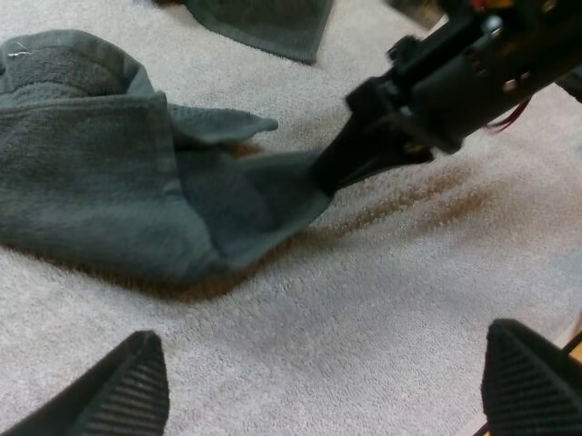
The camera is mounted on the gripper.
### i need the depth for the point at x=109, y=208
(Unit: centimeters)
34 centimeters.

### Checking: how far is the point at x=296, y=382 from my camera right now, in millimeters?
335 millimeters.

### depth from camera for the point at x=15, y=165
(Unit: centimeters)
33 centimeters.

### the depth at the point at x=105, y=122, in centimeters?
33 centimeters.

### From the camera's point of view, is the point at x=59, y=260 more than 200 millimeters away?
Yes.

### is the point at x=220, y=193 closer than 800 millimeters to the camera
Yes.

